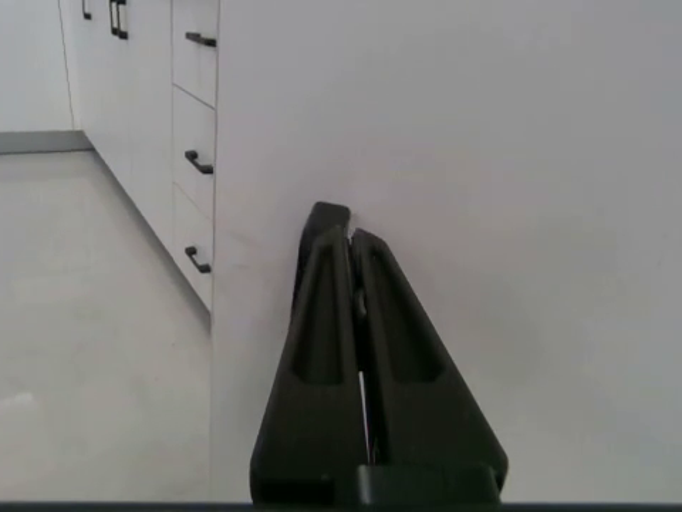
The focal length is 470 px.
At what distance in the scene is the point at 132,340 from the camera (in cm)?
99.2

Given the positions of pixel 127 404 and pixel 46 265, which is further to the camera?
pixel 46 265

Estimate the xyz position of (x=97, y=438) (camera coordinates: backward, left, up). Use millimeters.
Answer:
(-781, 423, -318)

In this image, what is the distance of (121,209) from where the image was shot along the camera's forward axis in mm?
1519

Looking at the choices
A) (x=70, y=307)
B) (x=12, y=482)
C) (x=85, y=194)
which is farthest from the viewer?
(x=85, y=194)

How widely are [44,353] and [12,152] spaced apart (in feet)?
4.074

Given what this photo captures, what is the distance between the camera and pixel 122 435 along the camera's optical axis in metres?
0.792

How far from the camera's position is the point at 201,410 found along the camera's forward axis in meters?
0.852

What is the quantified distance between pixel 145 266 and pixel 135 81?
47.7 cm

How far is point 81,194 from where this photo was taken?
62.64 inches

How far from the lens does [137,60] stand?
108.0 centimetres

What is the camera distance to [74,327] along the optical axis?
39.75 inches

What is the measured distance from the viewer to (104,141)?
1.481 m

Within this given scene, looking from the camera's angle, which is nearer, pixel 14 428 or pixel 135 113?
pixel 14 428

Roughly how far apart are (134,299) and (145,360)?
0.745 ft

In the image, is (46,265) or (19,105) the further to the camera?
(19,105)

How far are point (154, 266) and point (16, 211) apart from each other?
1.996 ft

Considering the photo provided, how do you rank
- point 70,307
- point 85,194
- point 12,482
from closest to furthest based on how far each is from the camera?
point 12,482 < point 70,307 < point 85,194

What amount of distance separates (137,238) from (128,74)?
18.32 inches

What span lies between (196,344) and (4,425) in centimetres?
36.6

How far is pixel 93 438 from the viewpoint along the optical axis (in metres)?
0.781

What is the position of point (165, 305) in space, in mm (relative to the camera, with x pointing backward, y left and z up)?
(-1105, 426, -119)

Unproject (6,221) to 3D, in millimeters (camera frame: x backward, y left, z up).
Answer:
(-1389, 1045, 109)
